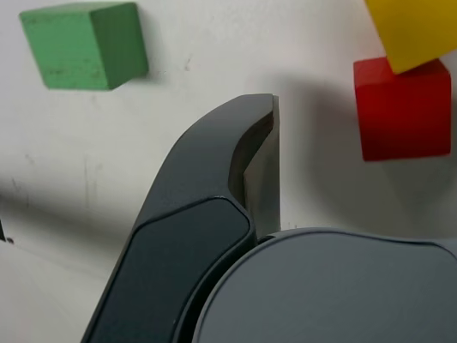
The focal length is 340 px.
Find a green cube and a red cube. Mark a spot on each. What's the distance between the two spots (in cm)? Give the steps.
Green cube: at (87, 45), depth ≈ 16.7 cm
Red cube: at (403, 109), depth ≈ 14.6 cm
Gap across the image ≈ 15.4 cm
Depth gap = 16.7 − 14.6 = 2.1 cm
Straight-line distance = √(gap across the image² + depth gap²) = √(15.4² + 2.1²) = 15.5 cm
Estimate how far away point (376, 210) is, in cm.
22.7
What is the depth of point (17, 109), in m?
0.250
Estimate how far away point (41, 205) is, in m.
0.302
